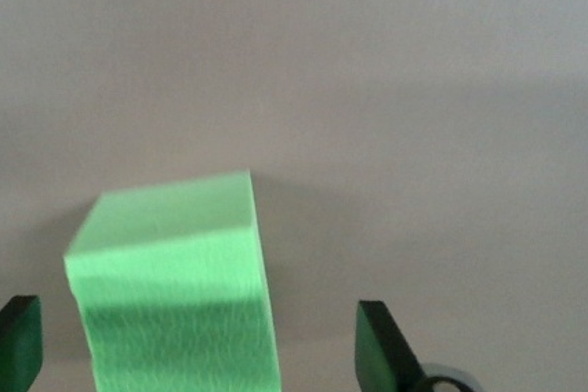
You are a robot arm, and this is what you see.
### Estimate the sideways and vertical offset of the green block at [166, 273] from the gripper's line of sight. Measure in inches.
0.4 inches left, 0.7 inches up

